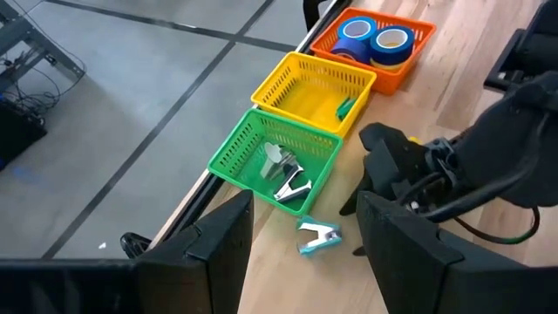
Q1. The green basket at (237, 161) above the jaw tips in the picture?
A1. Yes.

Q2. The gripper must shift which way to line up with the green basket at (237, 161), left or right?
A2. Left.

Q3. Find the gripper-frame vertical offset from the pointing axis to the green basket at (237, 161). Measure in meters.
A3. 0.093 m down.

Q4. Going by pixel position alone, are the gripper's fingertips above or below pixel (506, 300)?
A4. Above.

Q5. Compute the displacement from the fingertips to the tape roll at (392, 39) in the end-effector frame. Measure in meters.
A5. 0.157 m to the right, then 0.081 m up, then 0.362 m forward.

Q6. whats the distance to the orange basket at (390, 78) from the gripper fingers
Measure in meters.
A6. 0.349 m.

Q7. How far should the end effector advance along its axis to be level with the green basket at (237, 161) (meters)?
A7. 0.302 m.

